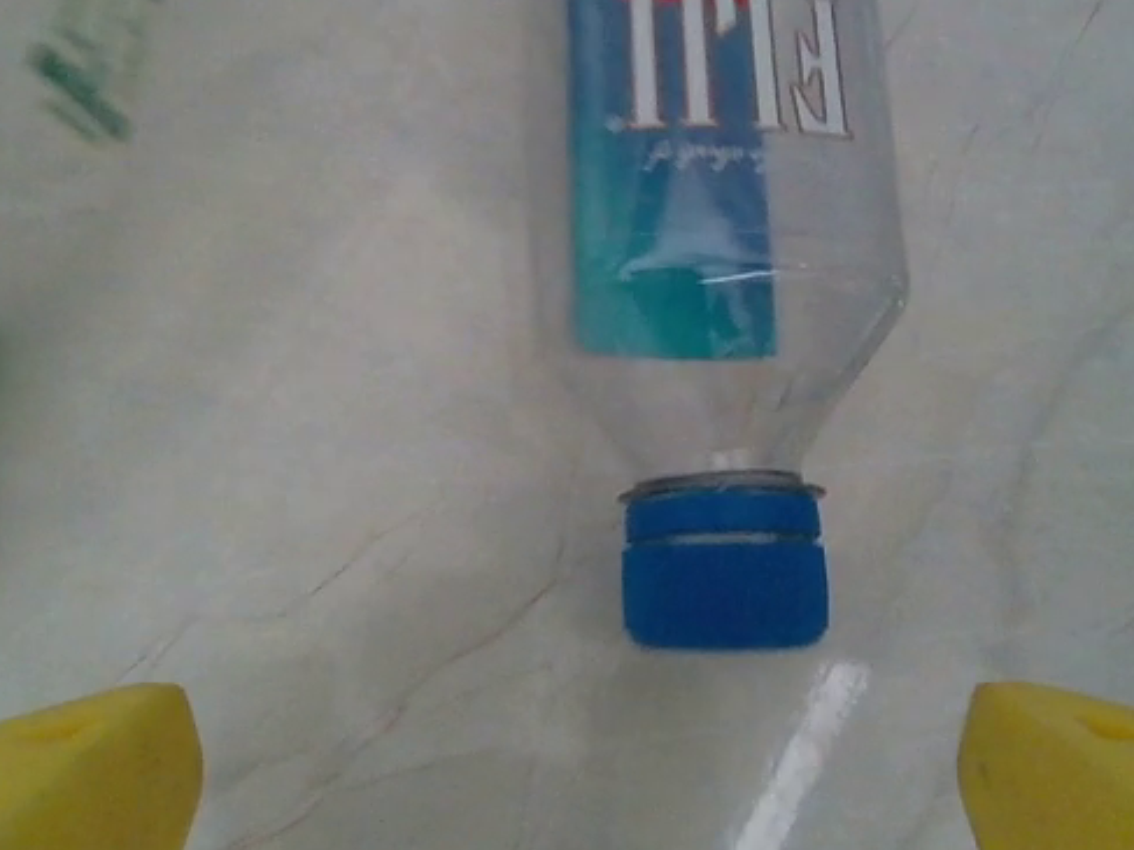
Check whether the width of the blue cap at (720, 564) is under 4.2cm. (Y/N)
Y
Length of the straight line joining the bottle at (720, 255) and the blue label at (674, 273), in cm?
0.7cm
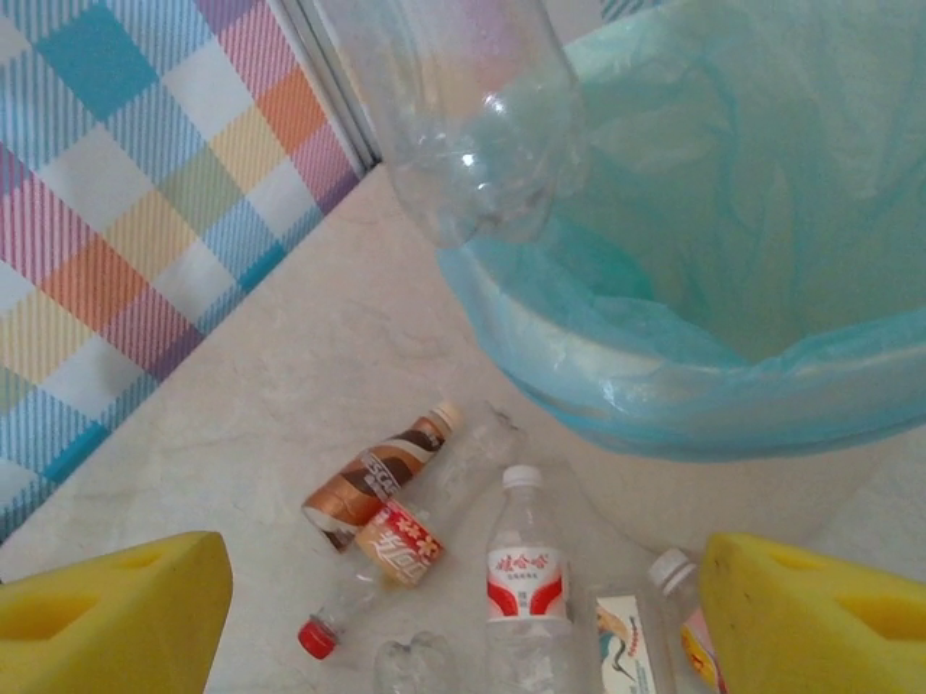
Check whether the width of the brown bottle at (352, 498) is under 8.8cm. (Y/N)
Y
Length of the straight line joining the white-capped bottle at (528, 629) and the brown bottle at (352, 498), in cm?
17.9cm
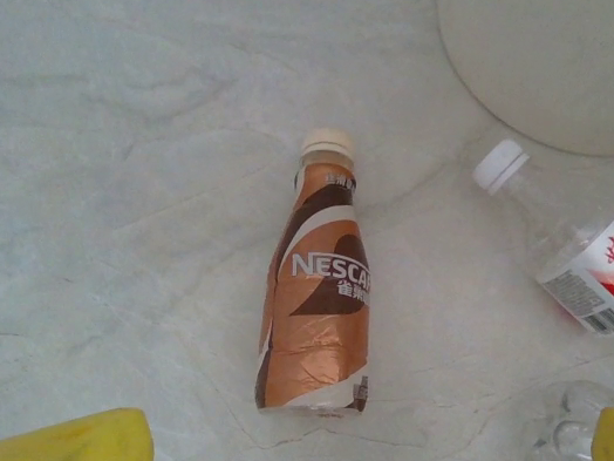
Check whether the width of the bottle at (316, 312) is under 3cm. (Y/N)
N
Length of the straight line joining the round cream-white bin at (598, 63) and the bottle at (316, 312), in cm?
18.4cm
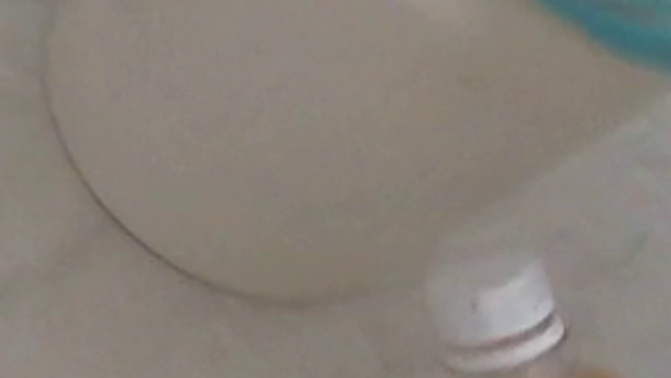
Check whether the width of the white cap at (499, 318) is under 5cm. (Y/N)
Y
